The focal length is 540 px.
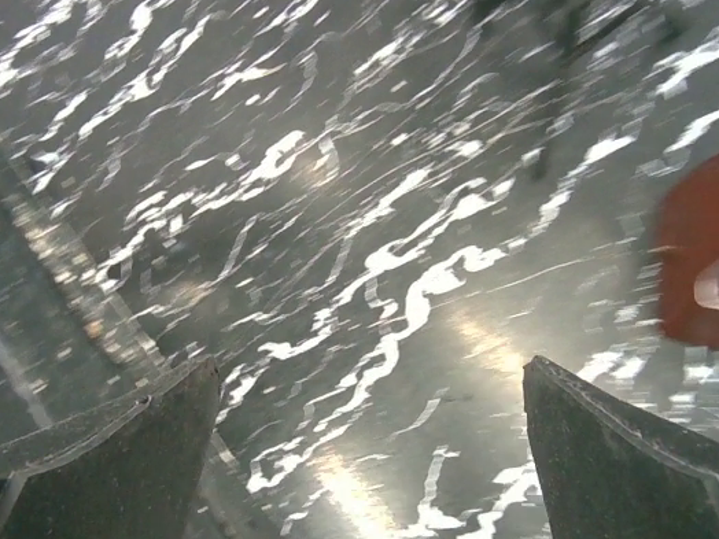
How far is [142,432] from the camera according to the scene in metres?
0.100

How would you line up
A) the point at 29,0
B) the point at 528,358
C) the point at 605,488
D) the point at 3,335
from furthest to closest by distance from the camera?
the point at 29,0, the point at 3,335, the point at 528,358, the point at 605,488

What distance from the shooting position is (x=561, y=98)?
1.357ft

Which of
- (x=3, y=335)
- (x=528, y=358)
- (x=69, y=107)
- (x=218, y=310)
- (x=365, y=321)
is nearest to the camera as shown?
(x=528, y=358)

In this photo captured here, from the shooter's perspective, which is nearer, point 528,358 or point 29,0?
point 528,358

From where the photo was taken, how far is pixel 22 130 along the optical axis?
20.31 inches

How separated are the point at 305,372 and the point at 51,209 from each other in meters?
0.282

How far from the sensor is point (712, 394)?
33.1 cm

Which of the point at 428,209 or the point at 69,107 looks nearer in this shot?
the point at 428,209

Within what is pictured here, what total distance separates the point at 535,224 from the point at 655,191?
0.283ft

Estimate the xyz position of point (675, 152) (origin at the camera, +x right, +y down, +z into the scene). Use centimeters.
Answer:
(22.8, -8.4, 38.3)

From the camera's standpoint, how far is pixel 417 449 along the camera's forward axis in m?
0.358

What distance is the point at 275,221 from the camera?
432 millimetres

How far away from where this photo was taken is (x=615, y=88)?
1.336ft

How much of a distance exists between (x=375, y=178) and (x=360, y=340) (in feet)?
0.420

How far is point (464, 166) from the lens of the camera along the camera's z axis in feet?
1.356

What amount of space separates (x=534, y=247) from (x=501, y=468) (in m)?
0.155

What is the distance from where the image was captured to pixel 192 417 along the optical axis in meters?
0.127

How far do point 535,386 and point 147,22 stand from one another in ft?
1.737

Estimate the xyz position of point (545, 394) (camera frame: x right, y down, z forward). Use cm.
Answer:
(4.5, 3.0, 12.6)

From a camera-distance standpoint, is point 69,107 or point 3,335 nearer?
point 3,335

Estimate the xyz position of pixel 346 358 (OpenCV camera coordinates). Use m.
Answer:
(-0.009, 0.065, 0.387)

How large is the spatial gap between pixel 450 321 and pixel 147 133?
0.314 metres
